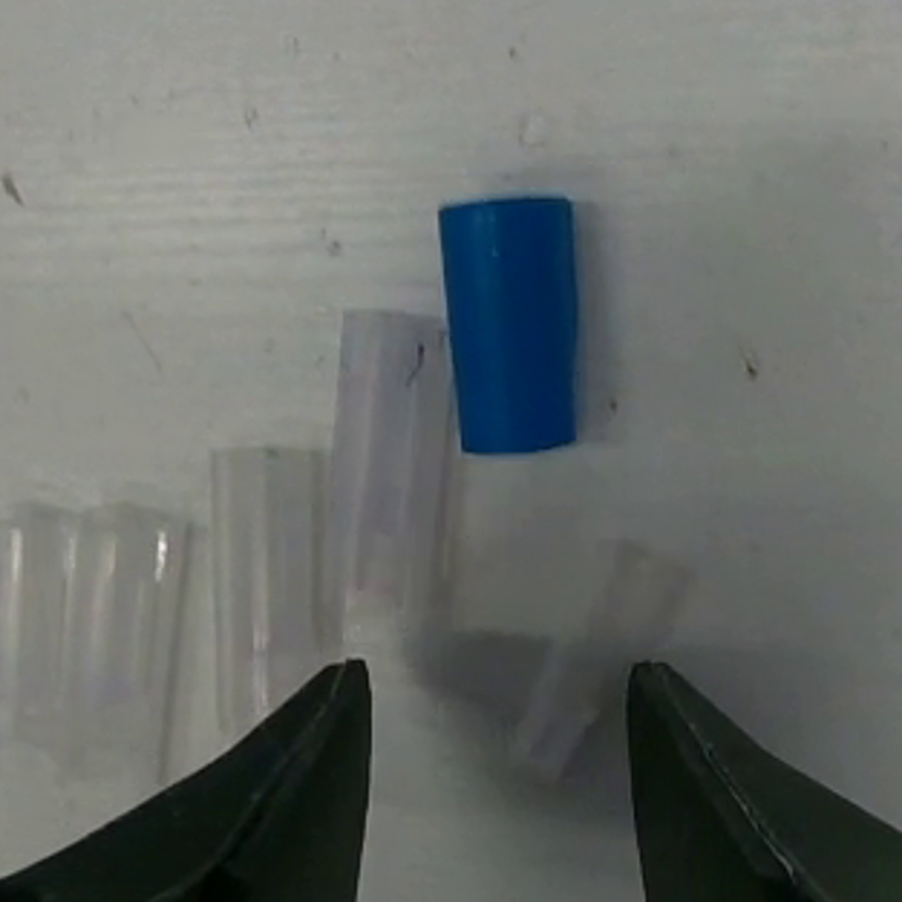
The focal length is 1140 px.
Query: Depth to the short blue cylindrical plastic cap at pixel (505, 249), please.
[A] 5 inches
[B] 3 inches
Result: A
Query: What's your best estimate of how long the short blue cylindrical plastic cap at pixel (505, 249) is, in inches?
Result: 1 inch
